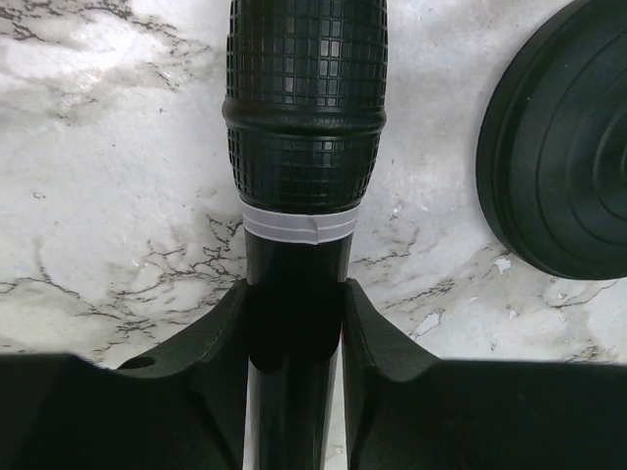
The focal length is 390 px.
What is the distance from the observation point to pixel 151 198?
14.0 centimetres

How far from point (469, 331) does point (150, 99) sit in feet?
0.54

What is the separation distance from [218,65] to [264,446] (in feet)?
0.46

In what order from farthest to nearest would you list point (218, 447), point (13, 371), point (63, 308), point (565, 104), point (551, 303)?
point (551, 303), point (63, 308), point (565, 104), point (218, 447), point (13, 371)

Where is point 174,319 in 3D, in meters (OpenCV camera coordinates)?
(-0.057, 0.035, 0.159)

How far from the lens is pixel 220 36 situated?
0.407ft

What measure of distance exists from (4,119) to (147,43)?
2.10 inches

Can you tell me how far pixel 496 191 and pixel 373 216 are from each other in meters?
0.05

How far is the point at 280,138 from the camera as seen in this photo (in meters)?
0.10

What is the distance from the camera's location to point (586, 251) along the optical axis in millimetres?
148

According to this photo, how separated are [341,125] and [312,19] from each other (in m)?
0.02

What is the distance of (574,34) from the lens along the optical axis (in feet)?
0.41

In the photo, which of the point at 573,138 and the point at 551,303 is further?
the point at 551,303

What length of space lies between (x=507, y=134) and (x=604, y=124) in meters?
0.03

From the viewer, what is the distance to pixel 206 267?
0.499 feet

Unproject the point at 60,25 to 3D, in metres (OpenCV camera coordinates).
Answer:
(-0.077, -0.064, 0.118)

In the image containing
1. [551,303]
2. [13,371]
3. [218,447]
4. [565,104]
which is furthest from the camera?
[551,303]

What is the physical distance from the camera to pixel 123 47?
0.12 metres

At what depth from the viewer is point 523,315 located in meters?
0.18

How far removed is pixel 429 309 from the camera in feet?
0.56

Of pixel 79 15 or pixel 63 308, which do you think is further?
pixel 63 308

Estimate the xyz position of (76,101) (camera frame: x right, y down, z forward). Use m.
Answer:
(-0.078, -0.044, 0.126)
